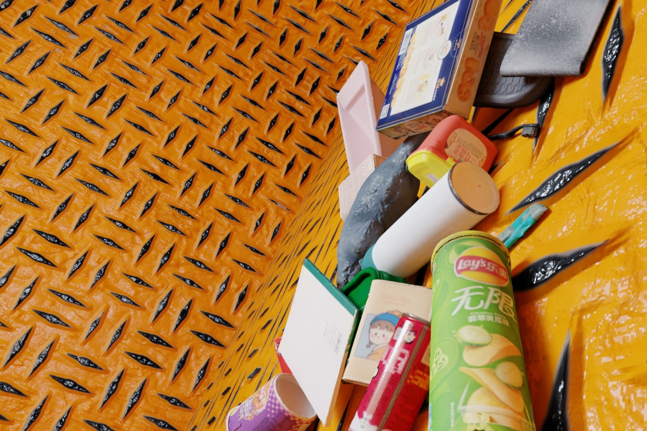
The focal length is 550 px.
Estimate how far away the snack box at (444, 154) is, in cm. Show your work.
Opposite edges: (478, 130), (427, 186)
True size across the view ~ 9.4 cm
Apparent size = sqrt((478 - 427)**2 + (186 - 130)**2) = 76 px
Depth = focal length * true size / apparent size = 550 * 9.4 / 76 = 68.0 cm
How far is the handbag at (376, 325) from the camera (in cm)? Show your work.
Opposite edges: (395, 276), (343, 380)
True size across the view ~ 14.4 cm
Apparent size = sqrt((395 - 343)**2 + (380 - 276)**2) = 116 px
Depth = focal length * true size / apparent size = 550 * 14.4 / 116 = 68.3 cm
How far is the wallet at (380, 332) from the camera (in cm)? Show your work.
Opposite edges: (398, 282), (366, 385)
True size across the view ~ 11.6 cm
Apparent size = sqrt((398 - 366)**2 + (385 - 282)**2) = 108 px
Depth = focal length * true size / apparent size = 550 * 11.6 / 108 = 59.1 cm
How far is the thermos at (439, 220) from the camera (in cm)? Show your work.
Opposite edges: (386, 272), (488, 174)
True size across the view ~ 17.4 cm
Apparent size = sqrt((488 - 386)**2 + (272 - 174)**2) = 141 px
Depth = focal length * true size / apparent size = 550 * 17.4 / 141 = 67.9 cm
